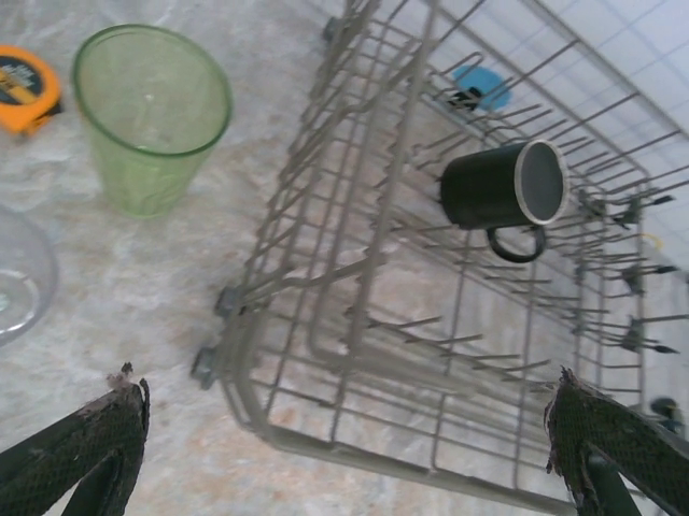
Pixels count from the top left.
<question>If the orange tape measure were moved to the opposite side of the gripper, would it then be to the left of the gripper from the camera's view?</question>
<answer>no</answer>
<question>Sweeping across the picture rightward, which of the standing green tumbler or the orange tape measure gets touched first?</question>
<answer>the orange tape measure</answer>
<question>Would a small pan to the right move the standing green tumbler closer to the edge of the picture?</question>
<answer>yes</answer>
